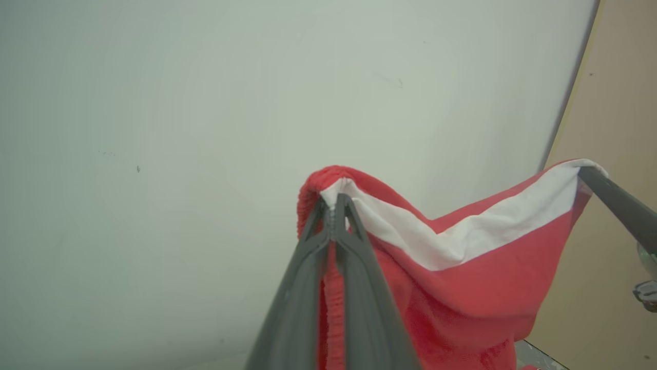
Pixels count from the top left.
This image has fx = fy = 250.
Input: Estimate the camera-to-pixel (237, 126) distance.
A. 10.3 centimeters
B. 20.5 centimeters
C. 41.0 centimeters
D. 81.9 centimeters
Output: C
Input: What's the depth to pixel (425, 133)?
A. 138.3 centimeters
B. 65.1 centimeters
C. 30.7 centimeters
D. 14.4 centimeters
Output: B
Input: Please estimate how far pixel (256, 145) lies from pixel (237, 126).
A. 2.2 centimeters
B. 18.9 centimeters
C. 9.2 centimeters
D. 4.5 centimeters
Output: D
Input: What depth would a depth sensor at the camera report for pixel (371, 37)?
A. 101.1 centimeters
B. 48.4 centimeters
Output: B
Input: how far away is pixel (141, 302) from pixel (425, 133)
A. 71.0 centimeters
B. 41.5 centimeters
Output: A
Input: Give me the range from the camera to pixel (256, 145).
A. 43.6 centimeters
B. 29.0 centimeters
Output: A
